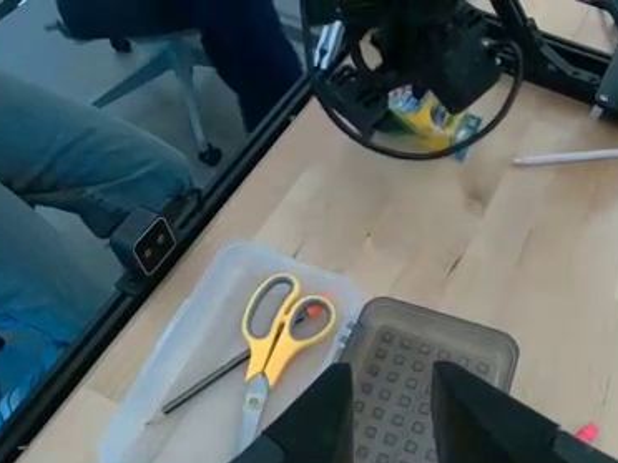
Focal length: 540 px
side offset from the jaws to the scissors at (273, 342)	left 7 centimetres
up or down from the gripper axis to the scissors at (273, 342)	down
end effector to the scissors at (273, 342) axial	32 centimetres
